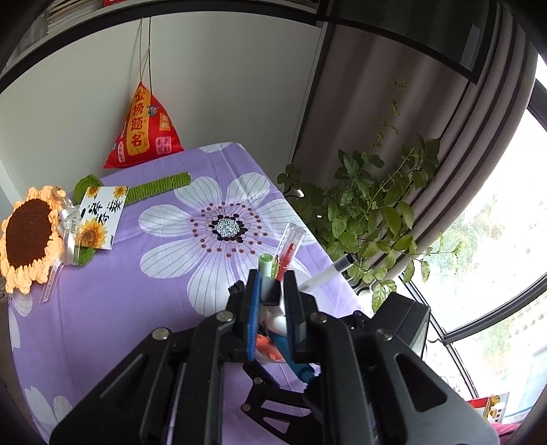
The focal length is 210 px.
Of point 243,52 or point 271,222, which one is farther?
point 243,52

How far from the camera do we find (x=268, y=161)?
822mm

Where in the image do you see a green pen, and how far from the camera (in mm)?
[265,265], 123 mm

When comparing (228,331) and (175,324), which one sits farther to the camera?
(175,324)

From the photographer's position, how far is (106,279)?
0.20m

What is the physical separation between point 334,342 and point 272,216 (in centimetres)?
25.7

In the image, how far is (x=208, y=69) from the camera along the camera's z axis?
42.1 centimetres

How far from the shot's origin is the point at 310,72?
0.58 metres

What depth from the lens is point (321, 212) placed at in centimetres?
54.8

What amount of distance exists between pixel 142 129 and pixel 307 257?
0.40 m

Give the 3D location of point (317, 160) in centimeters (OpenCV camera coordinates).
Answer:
(17.5, -26.1, 83.0)

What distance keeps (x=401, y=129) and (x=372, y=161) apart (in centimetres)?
15.7

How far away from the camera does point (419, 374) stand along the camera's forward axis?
4.4 centimetres

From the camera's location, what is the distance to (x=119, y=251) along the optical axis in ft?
0.75

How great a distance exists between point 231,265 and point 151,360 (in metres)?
0.20

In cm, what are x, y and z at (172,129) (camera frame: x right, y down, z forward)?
(-22.1, -20.4, 38.2)

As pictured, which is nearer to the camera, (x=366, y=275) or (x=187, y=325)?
(x=187, y=325)

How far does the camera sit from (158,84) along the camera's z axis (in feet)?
1.24
